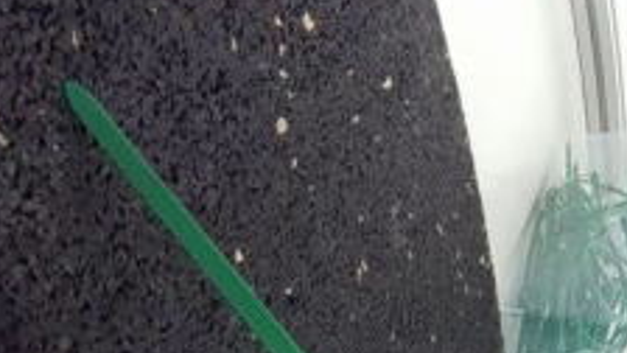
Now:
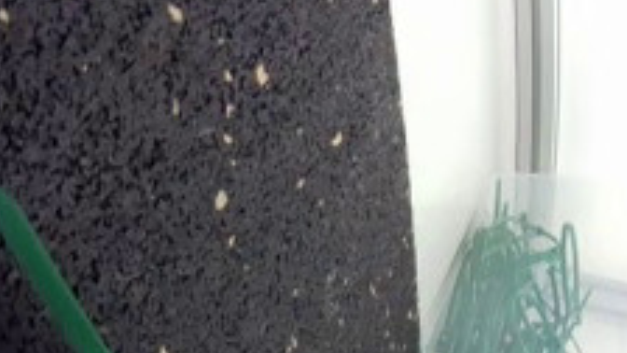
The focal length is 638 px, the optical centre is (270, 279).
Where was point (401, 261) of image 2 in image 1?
[467, 206]
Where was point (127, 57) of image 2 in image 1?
[189, 2]
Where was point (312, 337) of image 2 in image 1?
[381, 264]
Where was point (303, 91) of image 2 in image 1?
[349, 38]
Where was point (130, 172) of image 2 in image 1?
[199, 95]
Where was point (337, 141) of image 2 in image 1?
[387, 85]
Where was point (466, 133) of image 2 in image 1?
[527, 95]
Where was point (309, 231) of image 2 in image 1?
[368, 163]
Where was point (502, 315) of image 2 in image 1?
[579, 269]
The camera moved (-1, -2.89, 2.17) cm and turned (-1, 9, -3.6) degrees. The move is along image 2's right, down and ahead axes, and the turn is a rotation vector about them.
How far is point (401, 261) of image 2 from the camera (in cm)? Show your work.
In image 1: (467, 206)
Lens distortion: too large to triangulate
Depth ≈ 29.6 cm
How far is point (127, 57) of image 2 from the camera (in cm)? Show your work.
In image 1: (189, 2)
Lens distortion: too large to triangulate
Depth ≈ 12.1 cm
